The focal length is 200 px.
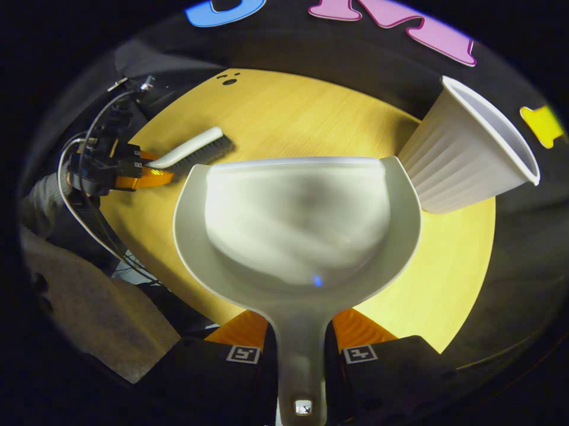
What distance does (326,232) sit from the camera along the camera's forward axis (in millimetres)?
161

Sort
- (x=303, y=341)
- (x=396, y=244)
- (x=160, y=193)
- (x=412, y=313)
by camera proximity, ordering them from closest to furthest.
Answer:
(x=303, y=341) → (x=396, y=244) → (x=412, y=313) → (x=160, y=193)

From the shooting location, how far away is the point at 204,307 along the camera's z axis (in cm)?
25.7

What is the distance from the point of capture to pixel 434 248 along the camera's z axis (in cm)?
25.9

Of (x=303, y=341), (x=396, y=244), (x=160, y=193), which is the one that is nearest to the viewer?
(x=303, y=341)

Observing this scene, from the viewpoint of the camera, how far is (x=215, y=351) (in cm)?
6.1

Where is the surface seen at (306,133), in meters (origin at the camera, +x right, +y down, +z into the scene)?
(0.041, -0.179, 0.342)

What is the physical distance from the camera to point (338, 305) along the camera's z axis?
0.11 m

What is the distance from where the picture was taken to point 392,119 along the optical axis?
0.35m

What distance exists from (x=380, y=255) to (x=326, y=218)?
0.197 feet

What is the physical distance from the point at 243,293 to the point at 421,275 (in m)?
0.29

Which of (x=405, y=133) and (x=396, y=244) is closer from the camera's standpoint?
(x=396, y=244)

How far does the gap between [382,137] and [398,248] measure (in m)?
0.32

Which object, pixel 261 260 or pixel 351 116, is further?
pixel 351 116

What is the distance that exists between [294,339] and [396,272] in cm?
8.2

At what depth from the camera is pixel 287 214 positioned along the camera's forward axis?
170 mm

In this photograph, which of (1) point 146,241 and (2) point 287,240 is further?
(1) point 146,241

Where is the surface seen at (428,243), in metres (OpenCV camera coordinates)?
(0.256, 0.061, 0.264)

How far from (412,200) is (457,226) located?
282mm

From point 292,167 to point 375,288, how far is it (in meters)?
0.14

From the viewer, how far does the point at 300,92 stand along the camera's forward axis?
0.38m

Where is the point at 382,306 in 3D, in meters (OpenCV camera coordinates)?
(0.152, 0.169, 0.238)

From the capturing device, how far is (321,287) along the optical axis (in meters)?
0.14
